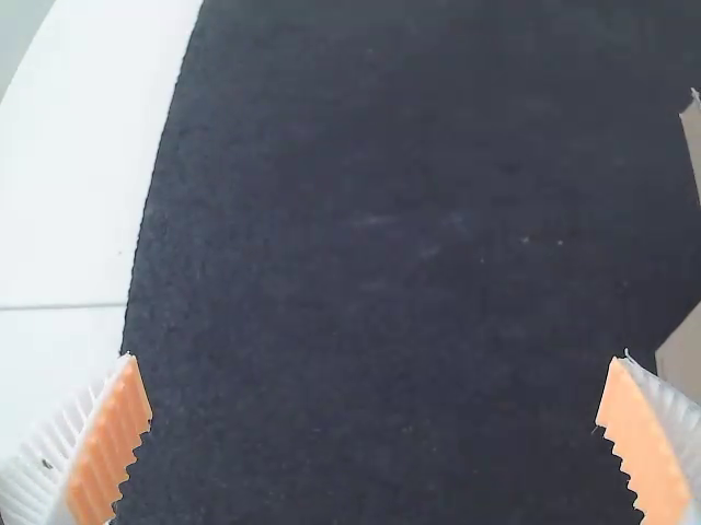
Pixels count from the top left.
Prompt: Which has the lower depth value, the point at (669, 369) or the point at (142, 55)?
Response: The point at (669, 369)

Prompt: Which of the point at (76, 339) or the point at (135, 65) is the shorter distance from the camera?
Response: The point at (76, 339)

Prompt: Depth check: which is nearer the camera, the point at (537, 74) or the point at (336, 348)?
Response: The point at (336, 348)

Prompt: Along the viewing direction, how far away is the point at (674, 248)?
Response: Approximately 40.7 cm

